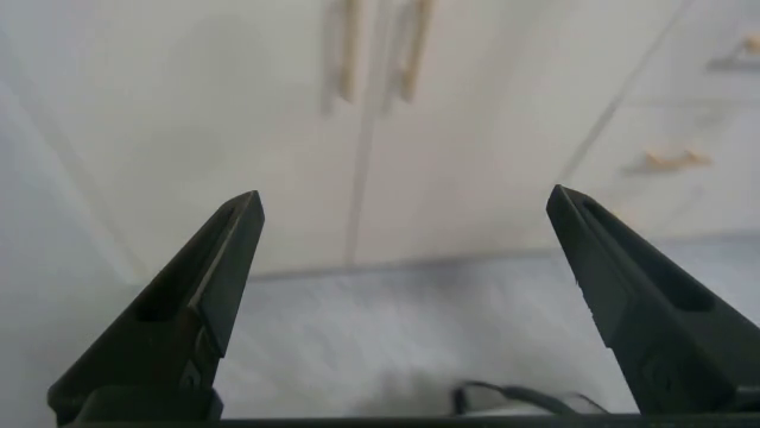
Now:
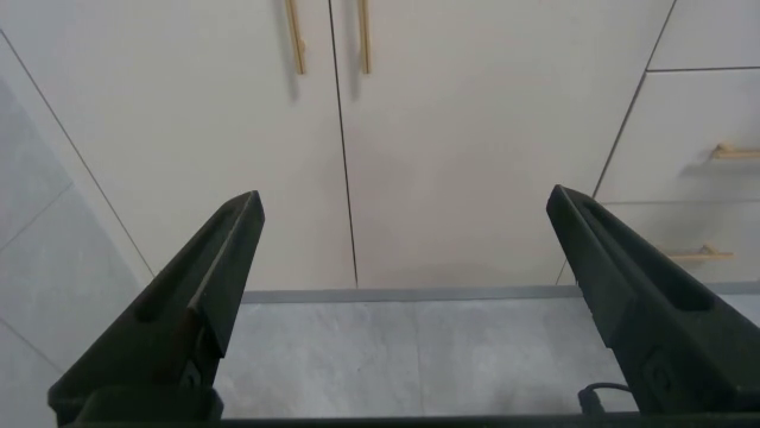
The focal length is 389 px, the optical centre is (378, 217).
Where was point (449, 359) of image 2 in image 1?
[424, 318]
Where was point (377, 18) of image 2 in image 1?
[425, 50]
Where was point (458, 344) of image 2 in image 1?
[430, 304]
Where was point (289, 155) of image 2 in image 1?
[312, 161]
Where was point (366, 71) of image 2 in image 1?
[404, 95]
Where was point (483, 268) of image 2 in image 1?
[458, 243]
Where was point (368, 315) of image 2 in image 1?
[350, 284]
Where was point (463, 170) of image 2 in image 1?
[463, 173]
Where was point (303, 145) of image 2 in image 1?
[328, 154]
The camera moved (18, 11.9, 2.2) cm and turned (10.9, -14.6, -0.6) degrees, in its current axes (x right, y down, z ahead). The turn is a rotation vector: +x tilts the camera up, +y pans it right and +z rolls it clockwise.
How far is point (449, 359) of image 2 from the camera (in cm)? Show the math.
Same point in image 1: (424, 318)
Lens distortion: small
Corrected for the turn = (424, 318) rotated by (-10.9, 14.6, 0.6) degrees = (536, 414)
Disparity in x = 536 − 449 = 87 px
Pixels from centre = 536 − 378 = 158 px
Depth = (focal length × move right − pixels from centre × move ahead) ÷ disparity = (389 × 18 − 158 × 2.2) ÷ 87 = (7002 − 347.6) ÷ 87 = 6654.4 ÷ 87 = 76.5 cm
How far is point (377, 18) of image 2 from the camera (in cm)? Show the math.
Same point in image 1: (425, 50)
Lens distortion: small
Corrected for the turn = (425, 50) rotated by (-10.9, 14.6, 0.6) degrees = (526, 126)
Disparity in x = 526 − 377 = 149 px
Pixels from centre = 526 − 378 = 148 px
Depth = (focal length × move right − pixels from centre × move ahead) ÷ disparity = (389 × 18 − 148 × 2.2) ÷ 149 = (7002 − 325.6) ÷ 149 = 6676.4 ÷ 149 = 44.8 cm
